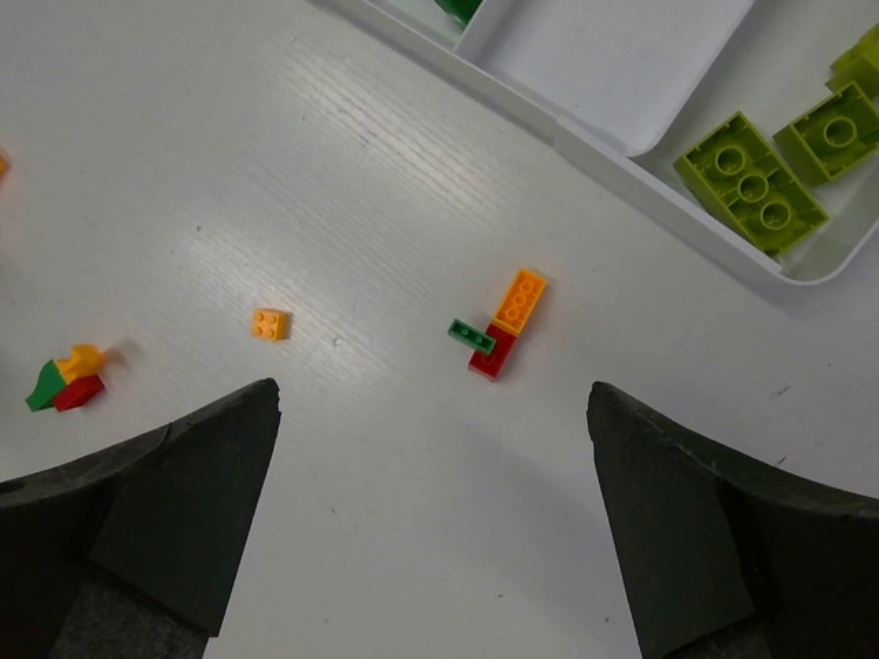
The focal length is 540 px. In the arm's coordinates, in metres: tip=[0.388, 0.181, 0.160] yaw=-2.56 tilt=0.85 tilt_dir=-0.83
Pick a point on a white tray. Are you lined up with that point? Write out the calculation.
White tray: at (618, 81)
Where the gripper would land if lowered straight down: (487, 354)
Offset right in the picture ≈ 0.065 m
Offset up in the picture ≈ 0.137 m
Picture right, in the arm's axes = (cos(yaw), sin(yaw)) = (cos(-2.56), sin(-2.56)) = (-0.836, -0.549)
Picture up, in the arm's axes = (-sin(yaw), cos(yaw)) = (0.549, -0.836)
Move = offset right × picture right + offset up × picture up = 0.065 × (-0.836, -0.549) + 0.137 × (0.549, -0.836) = (0.021, -0.150) m
Target = tip + move = (0.388, 0.181) + (0.021, -0.150) = (0.409, 0.031) m
Distance to move = √(0.021² + (-0.150)²) = 0.151 m
Lined up (within 0.02 m)? 0.151 ≥ 0.02, so no
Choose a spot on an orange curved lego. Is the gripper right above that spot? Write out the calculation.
Orange curved lego: at (514, 312)
Where the gripper would land if lowered straight down: (487, 354)
Offset right in the picture ≈ 0.013 m
Offset up in the picture ≈ 0.021 m
Picture right, in the arm's axes = (cos(yaw), sin(yaw)) = (cos(-2.56), sin(-2.56)) = (-0.836, -0.549)
Picture up, in the arm's axes = (-sin(yaw), cos(yaw)) = (0.549, -0.836)
Move = offset right × picture right + offset up × picture up = 0.013 × (-0.836, -0.549) + 0.021 × (0.549, -0.836) = (0.001, -0.025) m
Target = tip + move = (0.388, 0.181) + (0.001, -0.025) = (0.389, 0.156) m
Distance to move = √(0.001² + (-0.025)²) = 0.025 m
Lined up (within 0.02 m)? 0.025 ≥ 0.02, so no
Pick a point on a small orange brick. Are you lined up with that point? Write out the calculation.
Small orange brick: at (269, 323)
Where the gripper would land if lowered straight down: (487, 354)
Offset right in the picture ≈ -0.124 m
Offset up in the picture ≈ 0.015 m
Picture right, in the arm's axes = (cos(yaw), sin(yaw)) = (cos(-2.56), sin(-2.56)) = (-0.836, -0.549)
Picture up, in the arm's axes = (-sin(yaw), cos(yaw)) = (0.549, -0.836)
Move = offset right × picture right + offset up × picture up = -0.124 × (-0.836, -0.549) + 0.015 × (0.549, -0.836) = (0.112, 0.056) m
Target = tip + move = (0.388, 0.181) + (0.112, 0.056) = (0.500, 0.237) m
Distance to move = √(0.112² + 0.056²) = 0.125 m
Lined up (within 0.02 m)? 0.125 ≥ 0.02, so no
